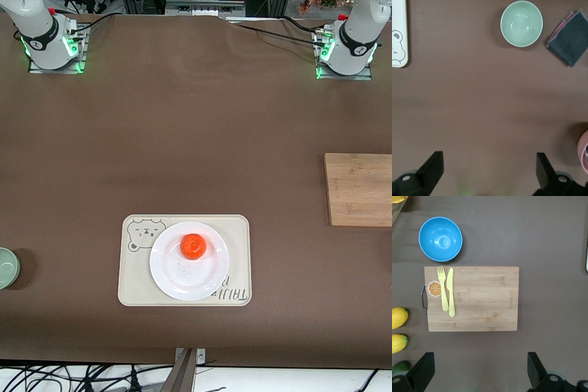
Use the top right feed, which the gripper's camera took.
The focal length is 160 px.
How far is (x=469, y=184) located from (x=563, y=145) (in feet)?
1.351

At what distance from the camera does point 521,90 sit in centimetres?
54.3

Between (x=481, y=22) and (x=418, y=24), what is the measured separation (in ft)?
0.633

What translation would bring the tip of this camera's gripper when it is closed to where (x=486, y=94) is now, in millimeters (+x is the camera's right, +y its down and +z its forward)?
(-11, -74, 386)

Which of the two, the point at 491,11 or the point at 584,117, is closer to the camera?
the point at 491,11

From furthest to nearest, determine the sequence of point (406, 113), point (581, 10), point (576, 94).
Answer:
point (406, 113) > point (576, 94) > point (581, 10)

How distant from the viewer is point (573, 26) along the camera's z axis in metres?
0.465

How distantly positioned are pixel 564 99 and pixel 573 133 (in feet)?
0.474

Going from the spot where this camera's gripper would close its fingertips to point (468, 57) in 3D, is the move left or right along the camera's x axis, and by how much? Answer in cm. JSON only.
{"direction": "left", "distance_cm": 6.9}

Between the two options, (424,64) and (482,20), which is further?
(424,64)

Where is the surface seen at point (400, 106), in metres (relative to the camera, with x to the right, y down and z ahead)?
(-0.310, 0.031, 0.571)

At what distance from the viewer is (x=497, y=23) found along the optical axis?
488mm

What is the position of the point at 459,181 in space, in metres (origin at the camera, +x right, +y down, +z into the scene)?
(-0.126, 0.343, 0.653)

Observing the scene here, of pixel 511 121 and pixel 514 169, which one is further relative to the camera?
pixel 514 169

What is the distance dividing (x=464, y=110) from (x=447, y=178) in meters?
0.303

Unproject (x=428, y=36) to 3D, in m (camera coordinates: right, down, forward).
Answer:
(-0.189, -0.193, 0.505)

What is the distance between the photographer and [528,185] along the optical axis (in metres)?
0.652

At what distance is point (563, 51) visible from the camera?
48.5 cm

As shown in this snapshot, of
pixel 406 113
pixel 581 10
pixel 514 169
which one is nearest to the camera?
pixel 581 10

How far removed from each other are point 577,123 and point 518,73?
0.982 ft

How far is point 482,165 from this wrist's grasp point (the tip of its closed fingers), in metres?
0.511

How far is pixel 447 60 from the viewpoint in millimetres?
524

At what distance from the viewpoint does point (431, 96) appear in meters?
0.558

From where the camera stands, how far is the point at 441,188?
66.5 centimetres

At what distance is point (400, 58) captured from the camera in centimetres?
52.3

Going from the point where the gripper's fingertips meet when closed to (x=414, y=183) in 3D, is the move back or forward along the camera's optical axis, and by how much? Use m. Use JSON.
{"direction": "back", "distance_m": 0.059}

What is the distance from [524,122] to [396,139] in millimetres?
479
